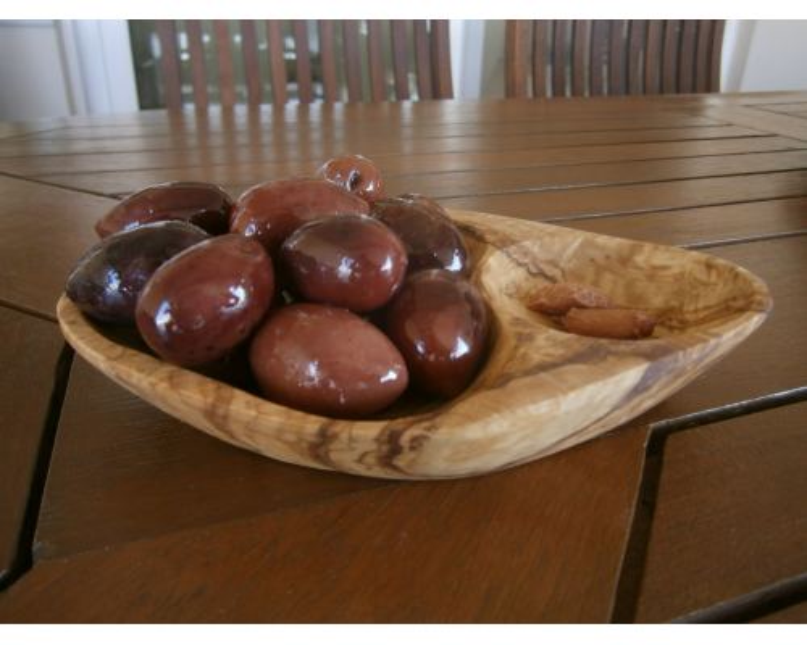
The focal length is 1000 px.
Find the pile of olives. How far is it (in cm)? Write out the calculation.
Location: (296, 287)
Endpoints: (86, 255), (486, 316)
Apparent span = √((486 − 86)² + (316 − 255)²) = 405 px
Actual span ≈ 8.5 cm
Depth = focal length × actual span ÷ apparent span = 1000 × 8.5 ÷ 405 = 21.0 cm
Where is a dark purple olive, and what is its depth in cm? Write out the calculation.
Location: (326, 362)
Endpoints: (252, 342), (405, 382)
Apparent span = √((405 − 252)² + (382 − 342)²) = 158 px
Actual span ≈ 3.2 cm
Depth = focal length × actual span ÷ apparent span = 1000 × 3.2 ÷ 158 = 20.3 cm
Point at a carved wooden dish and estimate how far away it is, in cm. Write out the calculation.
Location: (514, 376)
Endpoints: (102, 371), (770, 303)
Apparent span = √((770 − 102)² + (371 − 303)²) = 671 px
Actual span ≈ 13.5 cm
Depth = focal length × actual span ÷ apparent span = 1000 × 13.5 ÷ 671 = 20.1 cm
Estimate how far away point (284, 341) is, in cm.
20.3
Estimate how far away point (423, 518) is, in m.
0.20
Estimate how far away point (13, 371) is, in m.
0.23
